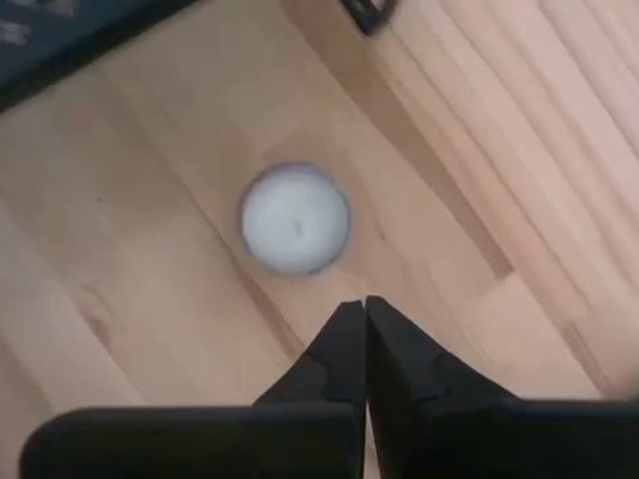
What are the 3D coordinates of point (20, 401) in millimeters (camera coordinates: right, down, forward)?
(-171, 92, 245)

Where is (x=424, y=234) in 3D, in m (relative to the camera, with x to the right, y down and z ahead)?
(0.065, -0.003, 0.270)

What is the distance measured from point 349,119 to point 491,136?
93 mm

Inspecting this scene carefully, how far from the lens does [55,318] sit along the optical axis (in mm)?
249

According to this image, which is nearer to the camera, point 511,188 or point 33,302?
point 33,302

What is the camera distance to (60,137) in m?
0.256

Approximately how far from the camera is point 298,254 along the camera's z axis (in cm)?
22.1

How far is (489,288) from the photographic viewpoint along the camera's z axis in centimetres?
27.1

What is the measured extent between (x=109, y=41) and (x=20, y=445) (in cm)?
23.6

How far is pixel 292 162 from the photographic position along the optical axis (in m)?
0.266

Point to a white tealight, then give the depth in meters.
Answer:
(296, 220), 0.216 meters

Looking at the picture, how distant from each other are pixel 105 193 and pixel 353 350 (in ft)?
0.750

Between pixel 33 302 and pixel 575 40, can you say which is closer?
pixel 33 302

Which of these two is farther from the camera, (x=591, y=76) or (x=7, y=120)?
(x=591, y=76)

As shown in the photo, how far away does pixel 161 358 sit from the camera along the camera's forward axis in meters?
0.253

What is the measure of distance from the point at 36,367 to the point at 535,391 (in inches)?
11.86

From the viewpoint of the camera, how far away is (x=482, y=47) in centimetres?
28.0

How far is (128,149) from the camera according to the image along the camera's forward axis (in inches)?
10.17
